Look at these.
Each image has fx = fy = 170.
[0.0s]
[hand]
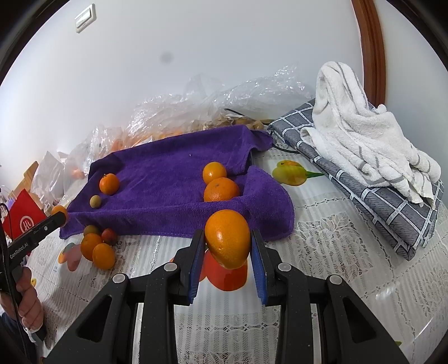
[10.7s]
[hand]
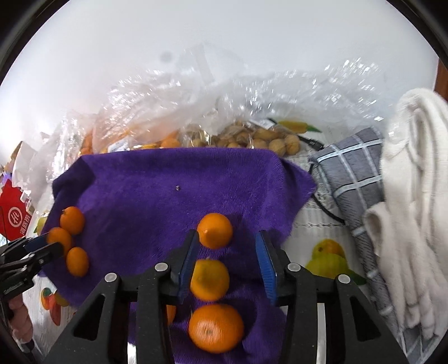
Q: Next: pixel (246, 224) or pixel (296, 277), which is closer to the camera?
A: Comparing pixel (246, 224) with pixel (296, 277), the nearer to the camera is pixel (296, 277).
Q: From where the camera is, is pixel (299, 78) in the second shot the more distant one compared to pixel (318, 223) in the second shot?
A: no
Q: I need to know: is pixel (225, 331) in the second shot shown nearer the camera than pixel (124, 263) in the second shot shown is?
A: yes
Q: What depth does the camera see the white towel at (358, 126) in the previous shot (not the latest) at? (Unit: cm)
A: The camera sees the white towel at (358, 126) in the previous shot (not the latest) at a depth of 16.2 centimeters.
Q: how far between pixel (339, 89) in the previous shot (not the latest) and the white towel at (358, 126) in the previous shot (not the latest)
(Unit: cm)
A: Straight-line distance, pixel (339, 89) in the previous shot (not the latest) to the white towel at (358, 126) in the previous shot (not the latest): 7.2 centimeters.
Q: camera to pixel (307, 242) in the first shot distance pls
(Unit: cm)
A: Pixel (307, 242) in the first shot appears at a camera distance of 15.2 centimeters.
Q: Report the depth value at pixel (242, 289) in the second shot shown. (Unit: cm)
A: Pixel (242, 289) in the second shot shown is at a depth of 12.5 centimeters.
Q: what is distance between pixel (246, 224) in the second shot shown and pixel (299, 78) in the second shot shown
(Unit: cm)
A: As the crow flies, pixel (246, 224) in the second shot shown to pixel (299, 78) in the second shot shown is 14.8 centimeters.
